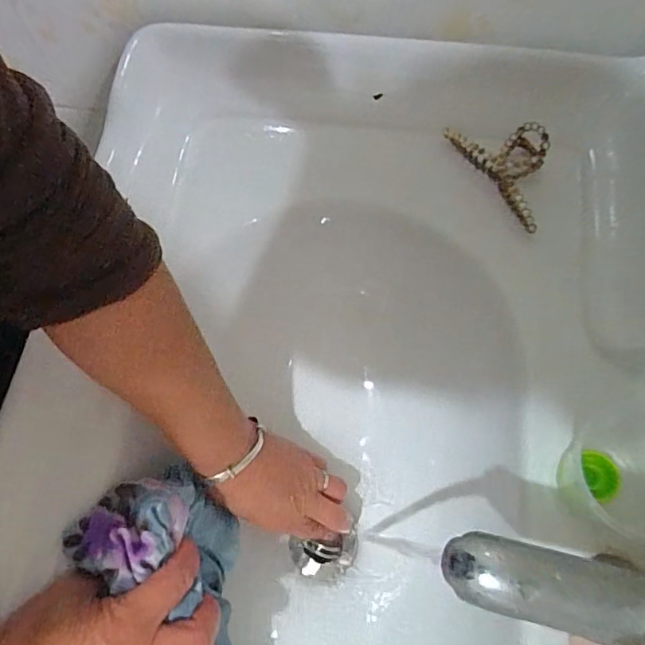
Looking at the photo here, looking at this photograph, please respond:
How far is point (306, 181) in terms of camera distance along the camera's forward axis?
434 millimetres

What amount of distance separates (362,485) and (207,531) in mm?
145

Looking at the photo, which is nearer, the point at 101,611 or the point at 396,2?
the point at 101,611

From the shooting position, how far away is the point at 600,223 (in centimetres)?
40.2

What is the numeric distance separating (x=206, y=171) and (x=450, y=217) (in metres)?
0.211

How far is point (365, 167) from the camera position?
435 millimetres

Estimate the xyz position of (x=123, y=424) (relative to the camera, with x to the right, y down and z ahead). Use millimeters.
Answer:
(-142, 73, 363)

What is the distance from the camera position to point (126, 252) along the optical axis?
0.834 feet

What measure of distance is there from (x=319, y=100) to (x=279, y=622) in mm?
441

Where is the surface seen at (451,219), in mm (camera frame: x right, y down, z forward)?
(108, -86, 427)

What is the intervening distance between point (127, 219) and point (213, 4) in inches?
11.52

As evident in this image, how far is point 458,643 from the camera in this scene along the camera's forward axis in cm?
39.0

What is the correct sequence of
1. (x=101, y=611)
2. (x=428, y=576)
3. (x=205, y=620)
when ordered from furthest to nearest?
(x=428, y=576) > (x=205, y=620) > (x=101, y=611)

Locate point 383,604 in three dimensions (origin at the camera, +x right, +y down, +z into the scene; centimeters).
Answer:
(5.0, 23.2, 42.0)

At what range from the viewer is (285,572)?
1.451ft

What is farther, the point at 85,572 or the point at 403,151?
the point at 403,151

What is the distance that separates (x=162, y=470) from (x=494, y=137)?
37.7cm

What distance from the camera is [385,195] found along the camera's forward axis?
43.2cm

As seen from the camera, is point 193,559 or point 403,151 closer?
point 193,559

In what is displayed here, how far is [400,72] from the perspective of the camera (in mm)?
431

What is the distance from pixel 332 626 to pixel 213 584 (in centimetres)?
12.6

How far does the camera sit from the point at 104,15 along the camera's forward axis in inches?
18.31

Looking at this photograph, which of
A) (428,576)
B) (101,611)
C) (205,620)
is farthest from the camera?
(428,576)
